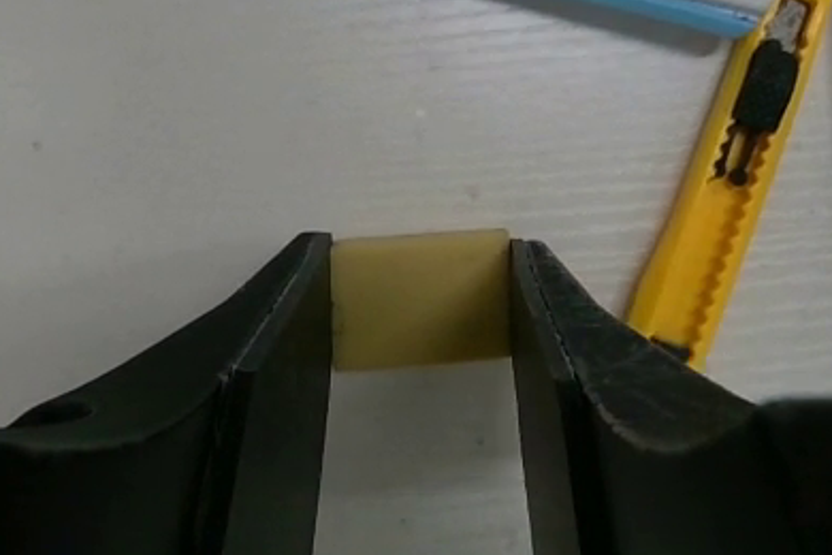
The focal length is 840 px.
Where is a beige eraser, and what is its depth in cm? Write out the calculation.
Location: (419, 299)
Edges: (417, 236), (426, 364)
Apparent span = √((426 - 417)² + (364 - 236)²) = 128 px
Physical span ≈ 2.2 cm
Distance from the camera = focal length × physical span / apparent span = 840 × 2.2 / 128 = 14.4 cm
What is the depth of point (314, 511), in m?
0.122
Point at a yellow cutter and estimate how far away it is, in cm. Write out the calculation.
Location: (685, 289)
Edges: (705, 131), (778, 160)
Apparent span = √((778 - 705)² + (160 - 131)²) = 79 px
Physical span ≈ 1.5 cm
Distance from the camera = focal length × physical span / apparent span = 840 × 1.5 / 79 = 15.9 cm
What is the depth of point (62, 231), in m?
0.154
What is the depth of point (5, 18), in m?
0.154
